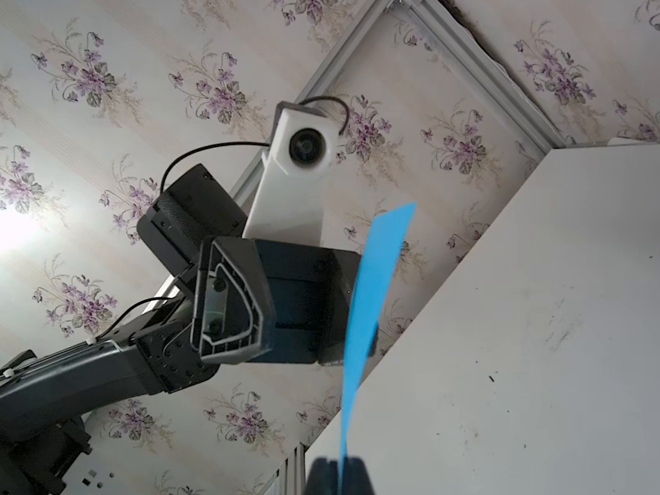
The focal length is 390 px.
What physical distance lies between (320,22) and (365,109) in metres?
0.153

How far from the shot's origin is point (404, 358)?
0.672 m

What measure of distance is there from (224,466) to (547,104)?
88.8 cm

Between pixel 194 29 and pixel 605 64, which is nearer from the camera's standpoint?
pixel 605 64

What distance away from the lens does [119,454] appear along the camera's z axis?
77.1 cm

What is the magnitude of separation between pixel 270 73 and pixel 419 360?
0.517 m

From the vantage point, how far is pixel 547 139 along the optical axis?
2.339 ft

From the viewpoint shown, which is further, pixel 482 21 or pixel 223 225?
pixel 482 21

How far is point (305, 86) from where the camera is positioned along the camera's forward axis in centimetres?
65.3

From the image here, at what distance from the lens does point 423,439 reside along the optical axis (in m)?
0.508

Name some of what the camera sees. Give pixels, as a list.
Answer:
- sheet (371, 297)

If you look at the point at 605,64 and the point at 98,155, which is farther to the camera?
the point at 98,155

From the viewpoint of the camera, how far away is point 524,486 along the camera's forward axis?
14.09 inches

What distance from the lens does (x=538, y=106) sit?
0.697 meters

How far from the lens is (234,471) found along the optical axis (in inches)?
31.51

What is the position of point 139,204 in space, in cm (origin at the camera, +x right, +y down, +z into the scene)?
(-33.8, -7.0, 69.5)

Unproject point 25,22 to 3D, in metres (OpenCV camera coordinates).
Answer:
(-0.484, -0.332, 0.624)

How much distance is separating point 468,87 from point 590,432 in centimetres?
56.5
